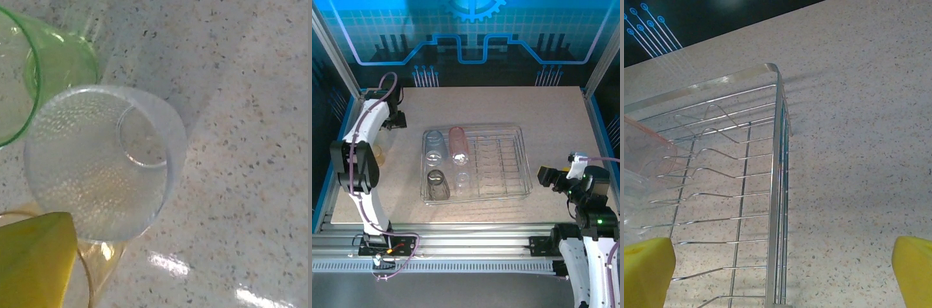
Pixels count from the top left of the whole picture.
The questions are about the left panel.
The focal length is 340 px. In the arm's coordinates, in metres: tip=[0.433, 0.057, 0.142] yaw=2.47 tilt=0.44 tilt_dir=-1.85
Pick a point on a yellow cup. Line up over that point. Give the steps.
Yellow cup: at (98, 265)
Going straight down, the gripper lands at: (230, 148)
Offset right in the picture ~ -0.067 m
Offset up in the picture ~ -0.057 m
Picture right, in the arm's axes = (cos(yaw), sin(yaw)) = (cos(2.47), sin(2.47)) = (-0.783, 0.622)
Picture up, in the arm's axes = (-sin(yaw), cos(yaw)) = (-0.622, -0.783)
Move = offset right * picture right + offset up * picture up = -0.067 * (-0.783, 0.622) + (-0.057) * (-0.622, -0.783) = (0.088, 0.003) m
New position = tip + move = (0.433, 0.057) + (0.088, 0.003) = (0.521, 0.060) m
Distance to move = sqrt(0.088**2 + 0.003**2) = 0.088 m
Lined up to begin with (within 0.02 m)? 0.088 >= 0.02, so no
